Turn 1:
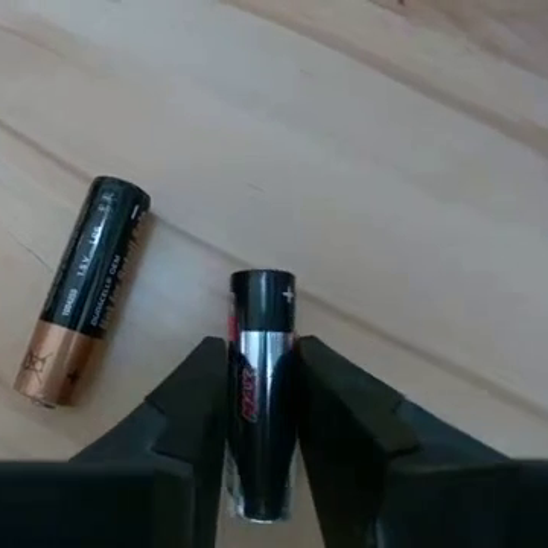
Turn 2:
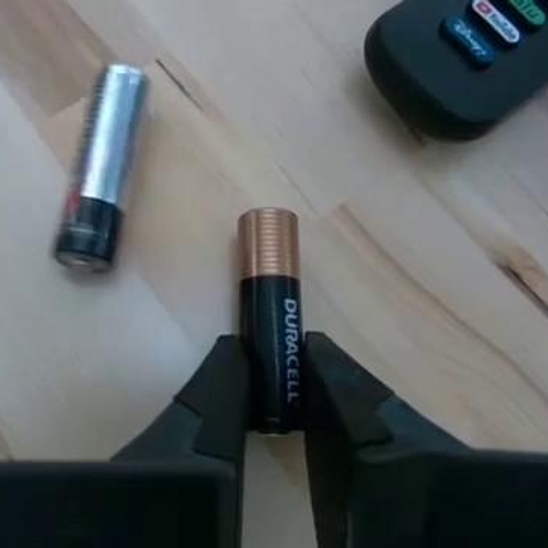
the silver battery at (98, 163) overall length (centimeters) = 5.0
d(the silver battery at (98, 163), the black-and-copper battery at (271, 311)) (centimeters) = 5.0
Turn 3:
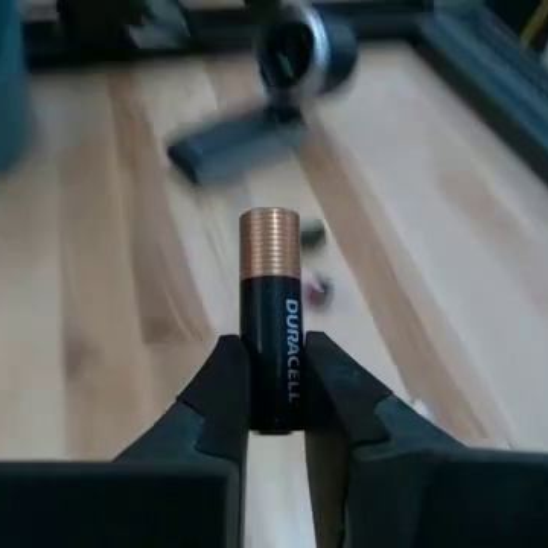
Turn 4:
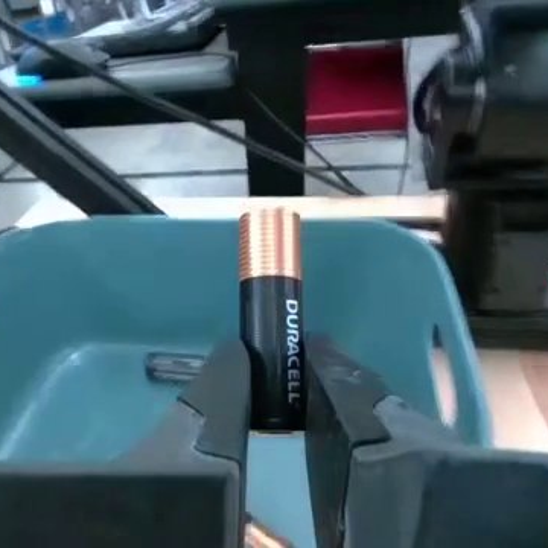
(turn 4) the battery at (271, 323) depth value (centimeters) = 10.0
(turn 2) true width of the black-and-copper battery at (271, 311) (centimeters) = 1.3
